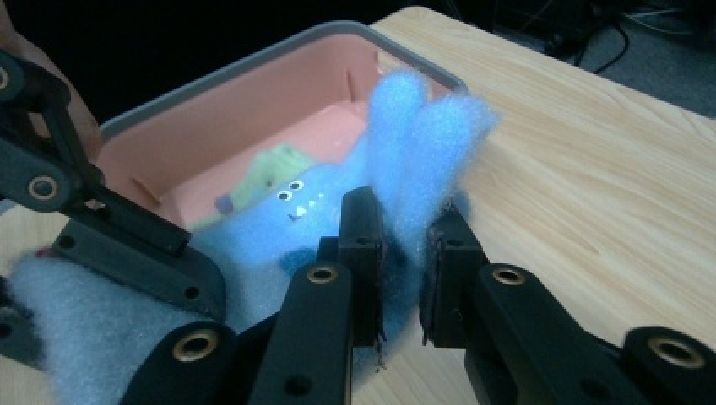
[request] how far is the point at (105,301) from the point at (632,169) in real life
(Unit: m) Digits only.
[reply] 0.368
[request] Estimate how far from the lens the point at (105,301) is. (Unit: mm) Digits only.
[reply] 72
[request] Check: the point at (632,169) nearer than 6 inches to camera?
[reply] No.
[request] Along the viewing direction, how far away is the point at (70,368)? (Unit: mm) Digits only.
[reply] 63
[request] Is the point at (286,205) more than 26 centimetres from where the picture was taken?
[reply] No.
